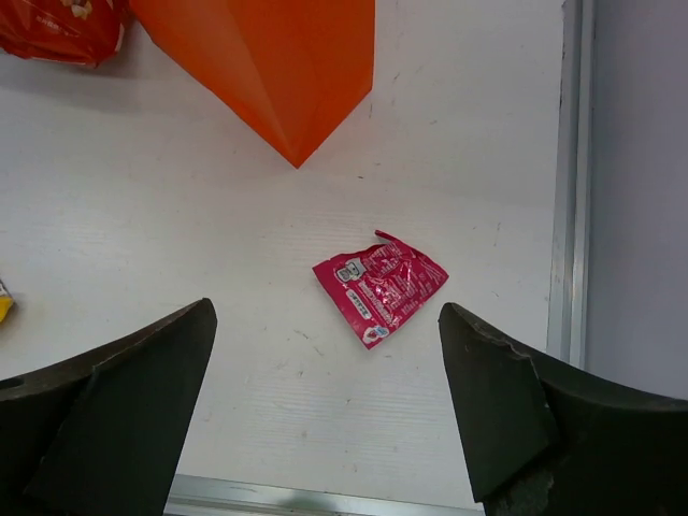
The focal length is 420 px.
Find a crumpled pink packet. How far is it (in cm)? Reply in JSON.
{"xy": [378, 288], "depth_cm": 38.8}
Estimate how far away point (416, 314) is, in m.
0.402
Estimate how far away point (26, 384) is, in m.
0.075
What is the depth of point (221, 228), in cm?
41.4
